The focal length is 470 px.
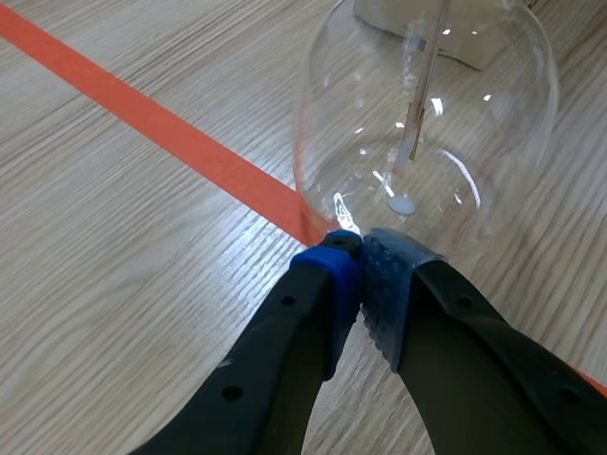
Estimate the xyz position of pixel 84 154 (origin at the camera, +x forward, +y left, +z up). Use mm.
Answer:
(237, 108, 36)

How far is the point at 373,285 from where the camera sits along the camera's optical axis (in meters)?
0.134

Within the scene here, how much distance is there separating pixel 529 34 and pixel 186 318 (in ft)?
0.848

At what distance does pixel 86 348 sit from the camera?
0.181 metres

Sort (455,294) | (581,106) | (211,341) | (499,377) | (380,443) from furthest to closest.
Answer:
(581,106)
(211,341)
(380,443)
(455,294)
(499,377)

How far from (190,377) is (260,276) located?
1.87 inches

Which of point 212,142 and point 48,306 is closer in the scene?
point 48,306

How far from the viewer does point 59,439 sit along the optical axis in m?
0.164

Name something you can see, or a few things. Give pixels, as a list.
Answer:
- flask (430, 102)

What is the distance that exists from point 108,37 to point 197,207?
0.146 meters

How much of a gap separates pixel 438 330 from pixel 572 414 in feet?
0.117

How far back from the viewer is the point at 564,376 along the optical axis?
0.078m

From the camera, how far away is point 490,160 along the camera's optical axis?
0.748 feet

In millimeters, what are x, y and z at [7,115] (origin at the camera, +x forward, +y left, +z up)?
(254, 155, 59)

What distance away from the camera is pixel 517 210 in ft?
0.696

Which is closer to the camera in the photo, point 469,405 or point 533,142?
point 469,405

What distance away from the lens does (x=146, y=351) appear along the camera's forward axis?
180 millimetres

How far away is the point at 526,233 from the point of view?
8.08 inches
